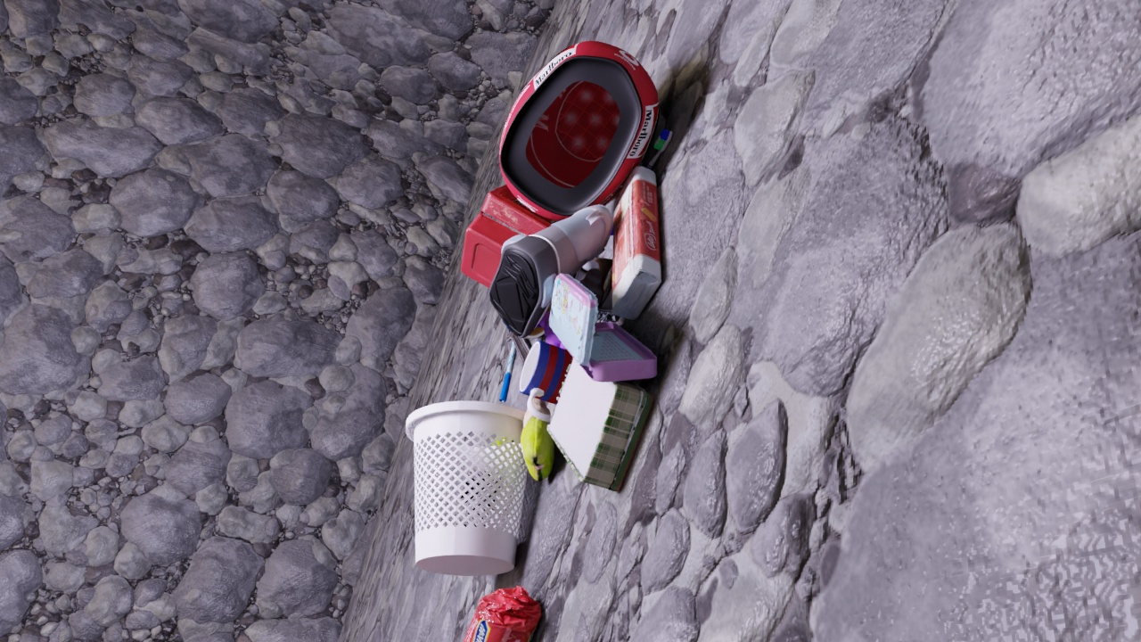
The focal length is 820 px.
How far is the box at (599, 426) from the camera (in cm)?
93.4
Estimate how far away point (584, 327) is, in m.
0.882
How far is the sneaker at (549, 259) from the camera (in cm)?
113.8
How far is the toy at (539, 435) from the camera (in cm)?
110.3
